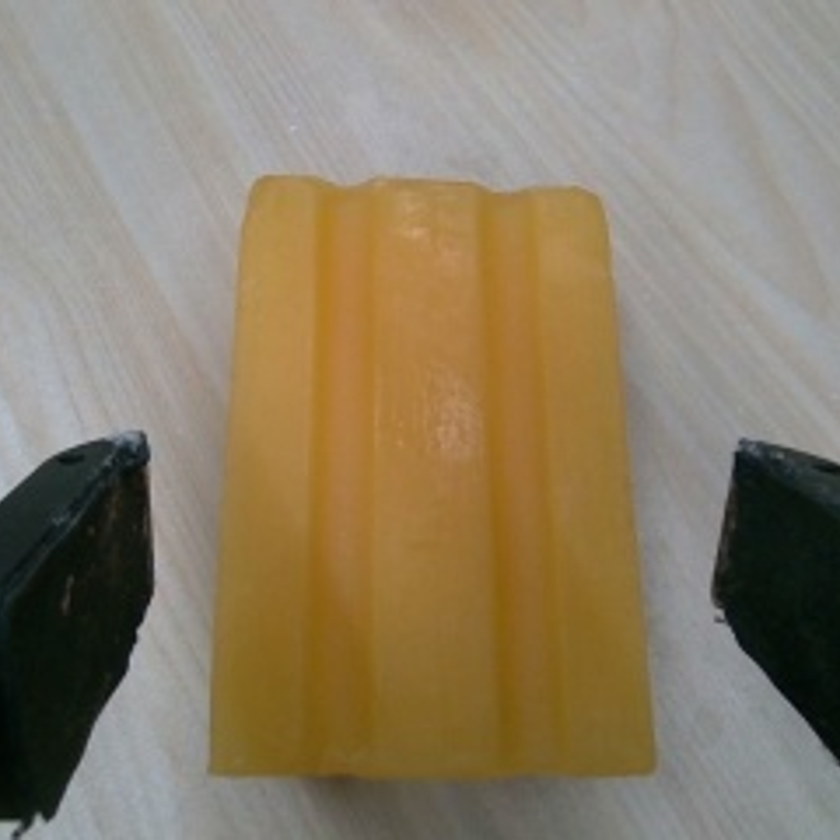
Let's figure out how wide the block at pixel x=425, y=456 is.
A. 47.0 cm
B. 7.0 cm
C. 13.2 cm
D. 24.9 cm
B

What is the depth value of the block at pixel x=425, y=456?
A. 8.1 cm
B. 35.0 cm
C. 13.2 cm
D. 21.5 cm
C

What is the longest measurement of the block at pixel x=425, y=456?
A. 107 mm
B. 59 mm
A

